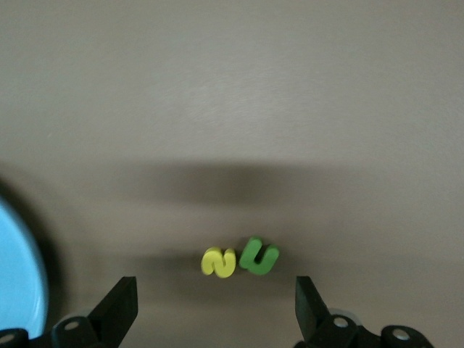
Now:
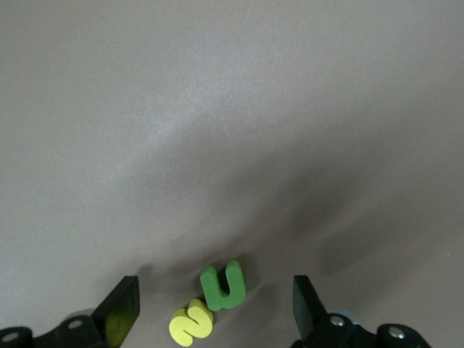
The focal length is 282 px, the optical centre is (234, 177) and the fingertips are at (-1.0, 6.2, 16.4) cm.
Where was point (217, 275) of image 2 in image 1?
[261, 246]
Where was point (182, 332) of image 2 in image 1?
[210, 263]
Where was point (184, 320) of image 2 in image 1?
[217, 257]
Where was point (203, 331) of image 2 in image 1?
[224, 272]
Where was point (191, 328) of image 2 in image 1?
[218, 265]
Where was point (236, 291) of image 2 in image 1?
[265, 265]
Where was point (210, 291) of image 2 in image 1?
[250, 253]
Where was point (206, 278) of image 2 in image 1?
[253, 243]
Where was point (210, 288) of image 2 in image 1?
[252, 251]
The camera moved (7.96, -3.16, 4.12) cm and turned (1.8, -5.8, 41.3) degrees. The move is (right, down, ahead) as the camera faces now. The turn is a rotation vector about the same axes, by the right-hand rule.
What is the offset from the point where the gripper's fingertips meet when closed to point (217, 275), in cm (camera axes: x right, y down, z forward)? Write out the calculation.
In image 1: (261, 246)
Lens distortion: small
With the camera's turn undone = (261, 246) rotated by (-1.8, 5.8, -41.3) degrees = (331, 210)
Shift in x = 331 − 217 = 114 px
Pixels from centre = 331 − 234 = 97 px
Depth = (focal length × move right − pixels from centre × move ahead) / shift = (282 × 7.96 − 97 × 4.12) / 114 = (2244.72 − 399.64) / 114 = 1845.08 / 114 = 16.2 cm
Right of the camera = (x − centre x) × depth / focal length = (217 − 234) × 16.2 / 282 = -1.0 cm
Down from the camera = (y − centre y) × depth / focal length = (275 − 177) × 16.2 / 282 = 5.6 cm
Offset = (right, down, depth) − fingertips = (-1.0, 5.6, 16.2) − (-1.0, 6.2, 16.4) = (0.0, -0.6, -0.2) cm
Would the fingertips close on that exact spot? yes
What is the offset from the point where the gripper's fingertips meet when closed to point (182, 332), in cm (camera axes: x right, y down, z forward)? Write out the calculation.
In image 1: (210, 263)
Lens distortion: small
With the camera's turn undone = (210, 263) rotated by (-1.8, 5.8, -41.3) degrees = (303, 257)
Shift in x = 303 − 182 = 121 px
Pixels from centre = 303 − 234 = 69 px
Depth = (focal length × move right − pixels from centre × move ahead) / shift = (282 × 7.96 − 69 × 4.12) / 121 = (2244.72 − 284.28) / 121 = 1960.44 / 121 = 16.2 cm
Right of the camera = (x − centre x) × depth / focal length = (182 − 234) × 16.2 / 282 = -3.0 cm
Down from the camera = (y − centre y) × depth / focal length = (332 − 177) × 16.2 / 282 = 8.9 cm
Offset = (right, down, depth) − fingertips = (-3.0, 8.9, 16.2) − (-1.0, 6.2, 16.4) = (-2.0, 2.7, -0.2) cm
Would the fingertips close on that exact spot? no
